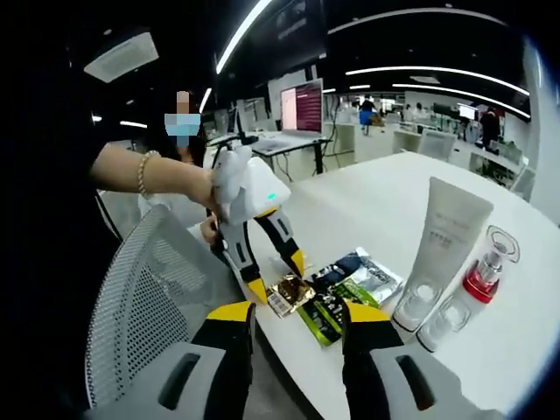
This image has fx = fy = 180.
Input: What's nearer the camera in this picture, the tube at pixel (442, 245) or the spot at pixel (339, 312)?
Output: the tube at pixel (442, 245)
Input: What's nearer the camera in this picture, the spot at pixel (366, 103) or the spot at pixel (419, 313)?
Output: the spot at pixel (419, 313)
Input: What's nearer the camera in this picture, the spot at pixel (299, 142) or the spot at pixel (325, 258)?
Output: the spot at pixel (325, 258)
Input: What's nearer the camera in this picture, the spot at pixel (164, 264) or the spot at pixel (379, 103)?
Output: the spot at pixel (164, 264)
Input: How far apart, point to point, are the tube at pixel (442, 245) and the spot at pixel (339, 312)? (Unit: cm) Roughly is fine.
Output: about 16 centimeters
